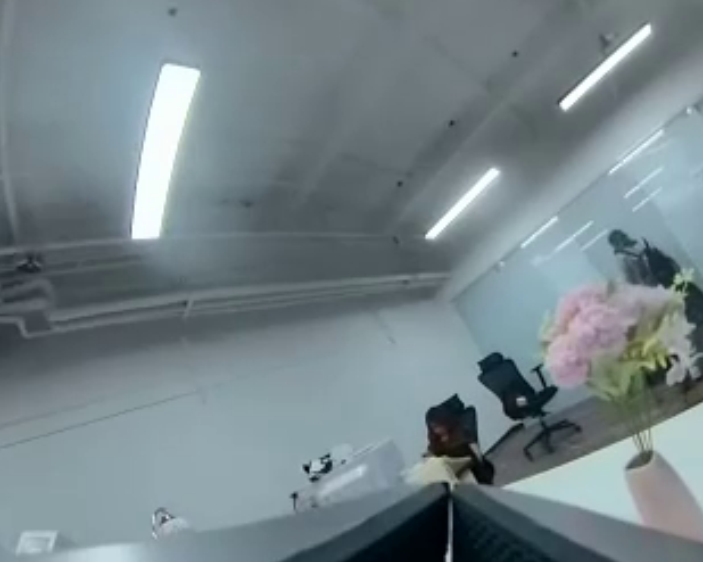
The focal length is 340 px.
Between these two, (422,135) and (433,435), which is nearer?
(433,435)

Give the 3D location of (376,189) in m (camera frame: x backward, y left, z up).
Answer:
(-4.421, -0.293, 1.174)

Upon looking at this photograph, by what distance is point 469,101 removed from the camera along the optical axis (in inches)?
142.07

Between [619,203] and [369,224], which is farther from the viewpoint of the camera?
[369,224]

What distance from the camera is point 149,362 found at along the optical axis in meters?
3.10

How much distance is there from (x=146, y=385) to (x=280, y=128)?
2.57 m

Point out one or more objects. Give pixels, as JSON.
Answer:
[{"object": "flowers", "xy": [615, 331]}]

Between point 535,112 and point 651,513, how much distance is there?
4.90 metres

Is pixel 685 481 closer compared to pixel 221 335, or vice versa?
pixel 685 481

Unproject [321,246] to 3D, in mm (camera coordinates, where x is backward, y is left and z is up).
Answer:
(-4470, 379, 431)

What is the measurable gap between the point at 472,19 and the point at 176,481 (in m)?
4.78

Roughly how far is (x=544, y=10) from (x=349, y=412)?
4779 millimetres

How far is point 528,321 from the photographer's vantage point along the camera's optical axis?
14.373 feet

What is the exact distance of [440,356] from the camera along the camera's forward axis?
4747mm

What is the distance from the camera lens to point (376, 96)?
3.22m

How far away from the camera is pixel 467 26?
2.75 metres

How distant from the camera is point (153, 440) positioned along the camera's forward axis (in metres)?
2.71

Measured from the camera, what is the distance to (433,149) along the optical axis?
414.0 cm
